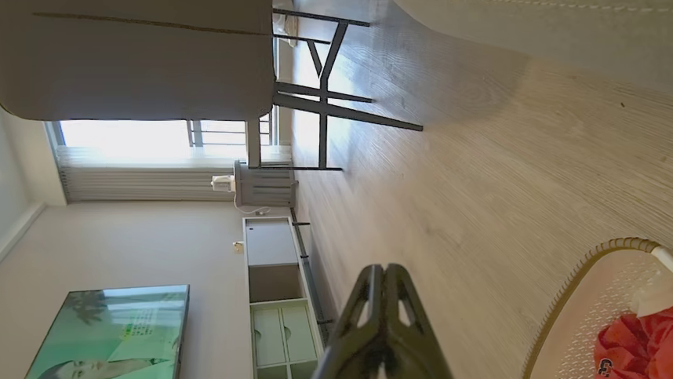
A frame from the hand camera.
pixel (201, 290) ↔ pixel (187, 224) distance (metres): 0.90
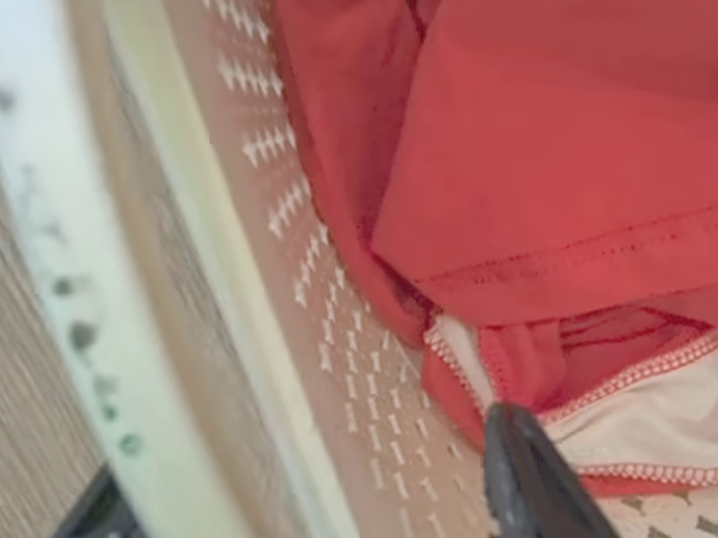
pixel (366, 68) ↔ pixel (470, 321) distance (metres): 0.06
